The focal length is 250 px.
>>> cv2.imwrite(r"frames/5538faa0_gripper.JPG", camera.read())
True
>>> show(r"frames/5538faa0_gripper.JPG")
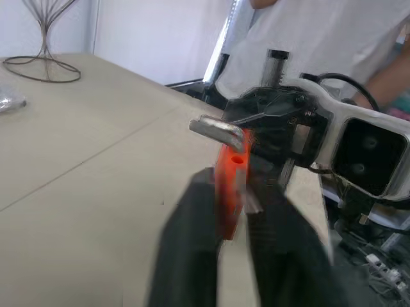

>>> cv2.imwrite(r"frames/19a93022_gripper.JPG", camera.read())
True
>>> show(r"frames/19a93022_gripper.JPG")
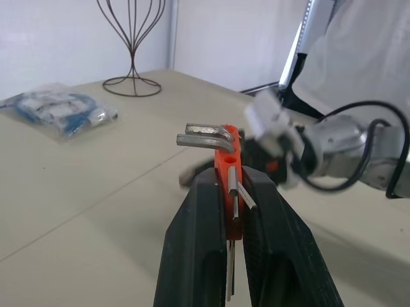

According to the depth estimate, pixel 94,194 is 32.9 centimeters from the camera.
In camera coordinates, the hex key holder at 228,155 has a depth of 9.0 centimeters.
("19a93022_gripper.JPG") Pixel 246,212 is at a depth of 7.4 centimeters.
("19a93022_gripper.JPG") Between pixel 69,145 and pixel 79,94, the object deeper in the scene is pixel 79,94.
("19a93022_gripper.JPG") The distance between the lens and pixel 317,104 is 68.2 centimeters.
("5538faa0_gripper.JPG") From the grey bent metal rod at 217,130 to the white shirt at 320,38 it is 70.7 centimeters.
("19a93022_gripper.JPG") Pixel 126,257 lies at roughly 25.9 centimeters from the camera.
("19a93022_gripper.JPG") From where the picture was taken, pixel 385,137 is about 24.8 centimeters away.
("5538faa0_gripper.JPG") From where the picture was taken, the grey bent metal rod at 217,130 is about 8.7 centimeters away.
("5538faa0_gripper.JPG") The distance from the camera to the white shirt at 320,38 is 65.6 centimeters.
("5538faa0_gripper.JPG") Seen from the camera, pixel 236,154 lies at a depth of 8.6 centimeters.
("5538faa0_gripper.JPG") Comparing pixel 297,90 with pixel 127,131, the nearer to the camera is pixel 297,90.
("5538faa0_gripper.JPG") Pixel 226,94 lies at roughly 79.2 centimeters from the camera.
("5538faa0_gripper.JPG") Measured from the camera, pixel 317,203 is 48.7 centimeters away.
